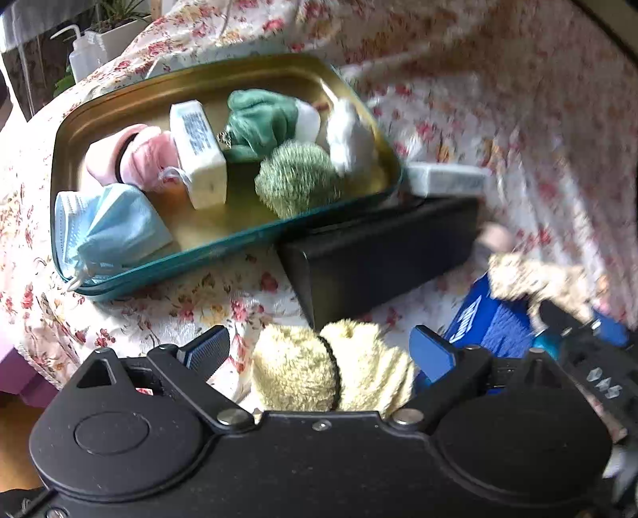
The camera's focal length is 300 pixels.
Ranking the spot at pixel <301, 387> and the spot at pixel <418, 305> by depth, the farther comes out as the spot at pixel <418, 305>.
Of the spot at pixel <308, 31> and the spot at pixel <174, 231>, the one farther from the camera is the spot at pixel <308, 31>.
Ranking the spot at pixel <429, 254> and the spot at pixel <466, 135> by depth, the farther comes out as the spot at pixel <466, 135>.
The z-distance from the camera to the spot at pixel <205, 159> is 18.6 centimeters.
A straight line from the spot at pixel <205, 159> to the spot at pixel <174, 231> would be 6.3 centimeters long.
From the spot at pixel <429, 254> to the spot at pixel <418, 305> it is 4.7 centimeters.
